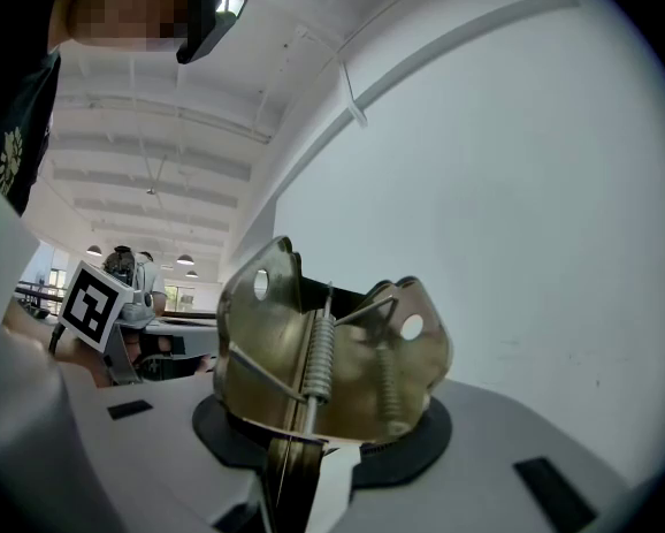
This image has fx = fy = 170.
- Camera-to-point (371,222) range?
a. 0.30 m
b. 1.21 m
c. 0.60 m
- c
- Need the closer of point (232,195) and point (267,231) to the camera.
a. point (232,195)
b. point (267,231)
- b
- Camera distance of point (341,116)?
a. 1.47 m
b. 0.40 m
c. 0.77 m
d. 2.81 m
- c
